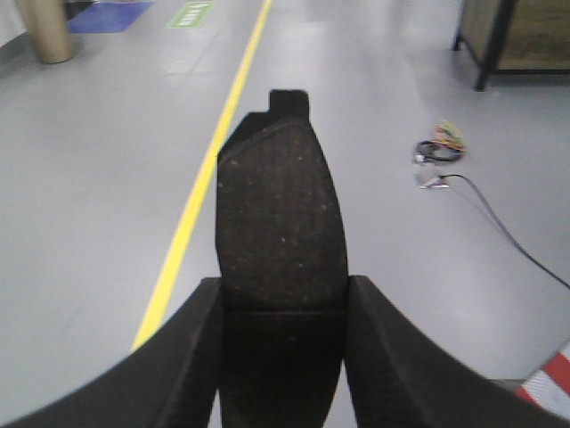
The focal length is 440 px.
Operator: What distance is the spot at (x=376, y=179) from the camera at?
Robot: I'd say 1.888 m.
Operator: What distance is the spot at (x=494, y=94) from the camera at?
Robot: I'd say 2.470 m.
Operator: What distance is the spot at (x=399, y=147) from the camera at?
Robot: I'd say 2.075 m.
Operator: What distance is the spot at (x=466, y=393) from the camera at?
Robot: I'd say 0.070 m.
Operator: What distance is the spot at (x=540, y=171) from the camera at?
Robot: I'd say 1.893 m.
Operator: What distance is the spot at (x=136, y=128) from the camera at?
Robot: I'd say 2.285 m.
